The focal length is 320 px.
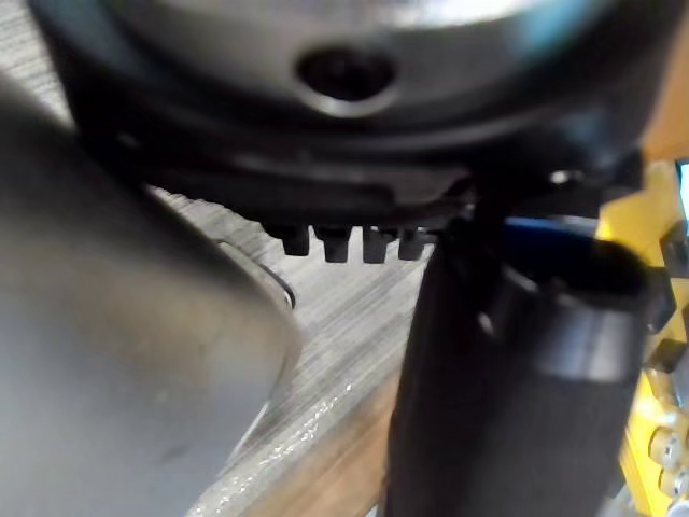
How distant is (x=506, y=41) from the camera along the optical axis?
1.60 inches

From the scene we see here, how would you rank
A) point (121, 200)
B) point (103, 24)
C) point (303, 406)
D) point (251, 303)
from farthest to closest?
point (303, 406)
point (251, 303)
point (121, 200)
point (103, 24)

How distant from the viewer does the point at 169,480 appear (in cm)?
6.1

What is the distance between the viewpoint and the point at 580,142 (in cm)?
4.7

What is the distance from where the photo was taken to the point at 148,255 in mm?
63

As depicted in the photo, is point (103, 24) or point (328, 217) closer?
point (103, 24)

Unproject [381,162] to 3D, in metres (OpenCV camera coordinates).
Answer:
(0.004, -0.019, 0.052)

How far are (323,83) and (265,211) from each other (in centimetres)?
3.2

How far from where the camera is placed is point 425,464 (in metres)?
0.07

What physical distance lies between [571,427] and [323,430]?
2.276 ft

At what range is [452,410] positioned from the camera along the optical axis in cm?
6.0

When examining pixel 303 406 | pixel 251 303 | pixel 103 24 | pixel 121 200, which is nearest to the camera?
pixel 103 24

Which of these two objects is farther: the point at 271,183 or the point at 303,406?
the point at 303,406

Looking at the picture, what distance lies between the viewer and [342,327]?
72.2 cm

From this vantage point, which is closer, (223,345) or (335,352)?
(223,345)

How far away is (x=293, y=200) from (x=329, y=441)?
2.186 ft

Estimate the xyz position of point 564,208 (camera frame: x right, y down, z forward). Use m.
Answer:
(0.033, -0.011, 0.052)

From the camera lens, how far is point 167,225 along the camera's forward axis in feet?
0.23

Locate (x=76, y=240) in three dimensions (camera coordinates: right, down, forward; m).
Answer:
(-0.047, -0.006, 0.054)

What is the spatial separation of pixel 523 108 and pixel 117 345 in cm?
7.4

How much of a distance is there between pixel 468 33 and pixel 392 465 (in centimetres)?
8.5

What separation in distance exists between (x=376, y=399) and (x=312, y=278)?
0.924 feet

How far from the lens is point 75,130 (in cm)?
5.2
